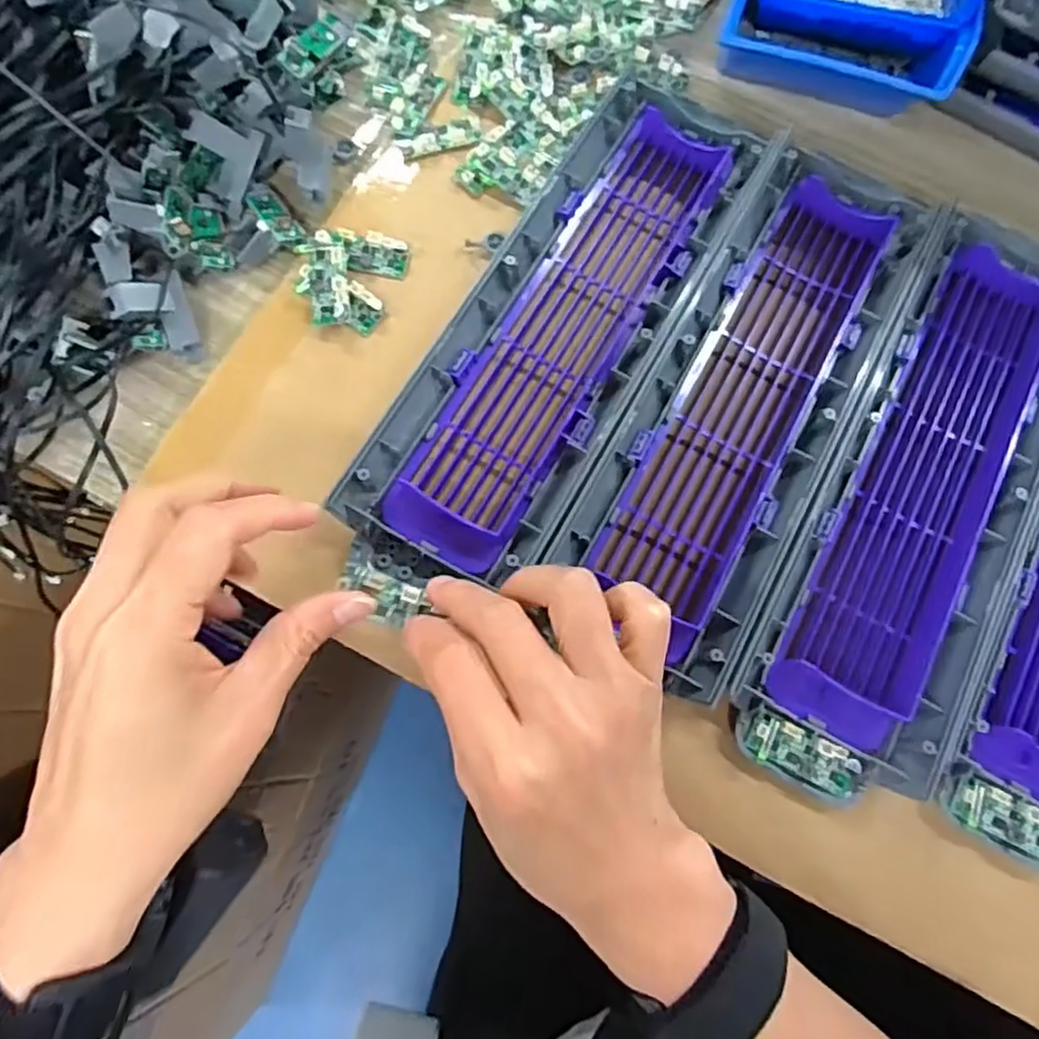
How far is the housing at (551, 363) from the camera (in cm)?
31.3
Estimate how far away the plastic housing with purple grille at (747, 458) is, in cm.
31.4
